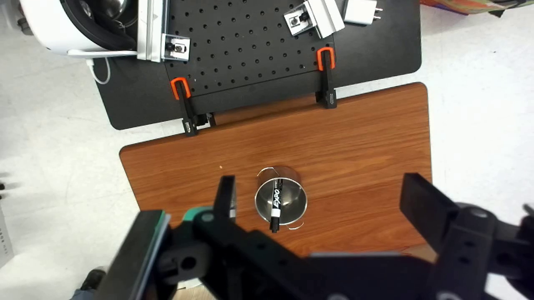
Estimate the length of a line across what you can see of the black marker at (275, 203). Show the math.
Physical span ≈ 9.9 cm
Opposite edges: (273, 232), (278, 178)
Span in the image = √((278 - 273)² + (232 - 178)²) = 54 px
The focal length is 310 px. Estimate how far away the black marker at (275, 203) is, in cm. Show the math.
Distance = focal length × physical span / span in the image = 310 × 9.9 / 54 = 56.8 cm
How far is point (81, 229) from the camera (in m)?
1.556
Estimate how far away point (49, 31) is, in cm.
43.9
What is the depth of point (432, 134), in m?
1.361
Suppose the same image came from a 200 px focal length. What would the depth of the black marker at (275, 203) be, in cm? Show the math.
Distance = focal length × physical span / span in the image = 200 × 9.9 / 54 = 36.7 cm
